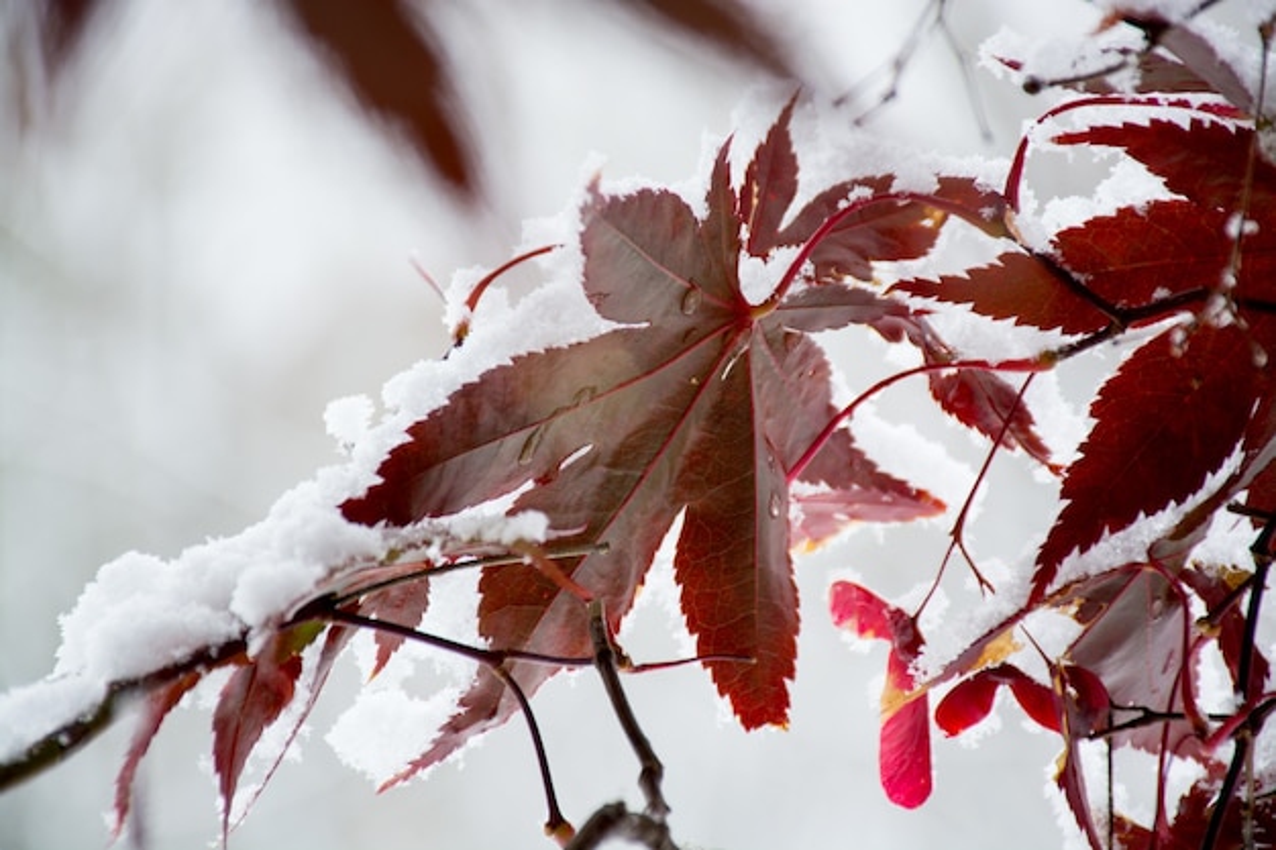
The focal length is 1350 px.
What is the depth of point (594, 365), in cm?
18.3
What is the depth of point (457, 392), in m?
0.171
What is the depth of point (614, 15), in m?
0.139
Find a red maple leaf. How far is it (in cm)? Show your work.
Pixel: (661, 435)
Edge pixels: (410, 771), (820, 202)
Size in pixels = sqrt((820 - 410)**2 + (771 - 202)**2) = 701 px
Actual size ~ 9.9 cm
Distance from the camera = focal length * actual size / size in pixels = 1350 * 9.9 / 701 = 19.1 cm
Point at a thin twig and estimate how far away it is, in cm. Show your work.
Pixel: (626, 714)
Edge pixels: (590, 604), (663, 820)
Size in pixels = sqrt((663 - 590)**2 + (820 - 604)**2) = 228 px
Actual size ~ 2.5 cm
Distance from the camera = focal length * actual size / size in pixels = 1350 * 2.5 / 228 = 14.8 cm
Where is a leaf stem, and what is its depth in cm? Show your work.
Pixel: (496, 671)
Edge pixels: (337, 608), (569, 824)
Size in pixels = sqrt((569 - 337)**2 + (824 - 608)**2) = 317 px
Actual size ~ 4.0 cm
Distance from the camera = focal length * actual size / size in pixels = 1350 * 4.0 / 317 = 17.0 cm
